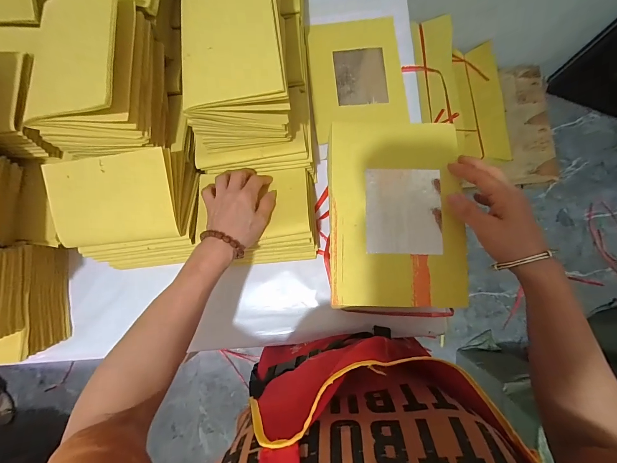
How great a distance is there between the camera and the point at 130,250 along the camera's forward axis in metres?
0.420

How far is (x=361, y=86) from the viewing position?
51.7 cm

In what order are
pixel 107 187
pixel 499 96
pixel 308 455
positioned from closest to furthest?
pixel 308 455
pixel 107 187
pixel 499 96

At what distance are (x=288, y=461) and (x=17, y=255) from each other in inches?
19.14

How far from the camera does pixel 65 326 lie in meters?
0.484

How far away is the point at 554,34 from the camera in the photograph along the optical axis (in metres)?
1.390

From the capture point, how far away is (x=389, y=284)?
33.8cm

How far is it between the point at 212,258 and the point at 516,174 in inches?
56.29

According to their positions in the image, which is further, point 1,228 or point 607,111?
point 607,111

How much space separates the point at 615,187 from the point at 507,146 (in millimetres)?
666

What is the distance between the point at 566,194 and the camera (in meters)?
1.383

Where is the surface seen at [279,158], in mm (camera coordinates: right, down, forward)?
(-41, -104, 423)

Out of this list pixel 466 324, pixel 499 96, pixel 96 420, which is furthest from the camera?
pixel 466 324

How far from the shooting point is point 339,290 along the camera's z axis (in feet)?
1.127

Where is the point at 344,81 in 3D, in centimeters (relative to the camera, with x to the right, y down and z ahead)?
(6.5, -26.5, 51.9)

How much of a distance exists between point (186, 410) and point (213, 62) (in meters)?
1.423

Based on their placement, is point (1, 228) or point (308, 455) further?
point (1, 228)

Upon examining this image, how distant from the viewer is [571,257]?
1.382m

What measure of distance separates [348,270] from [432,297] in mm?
100

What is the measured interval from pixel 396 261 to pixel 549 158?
1369mm

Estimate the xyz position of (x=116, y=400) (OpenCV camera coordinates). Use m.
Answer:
(-0.167, 0.148, 0.259)

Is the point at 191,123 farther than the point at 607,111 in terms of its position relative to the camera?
No

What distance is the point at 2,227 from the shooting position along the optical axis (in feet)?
1.407
